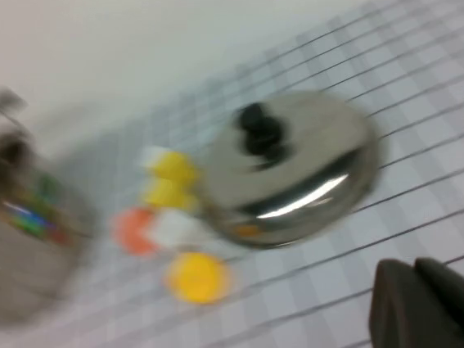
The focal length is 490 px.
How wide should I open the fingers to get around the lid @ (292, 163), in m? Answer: 0.195
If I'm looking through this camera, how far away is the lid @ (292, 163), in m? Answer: 0.502
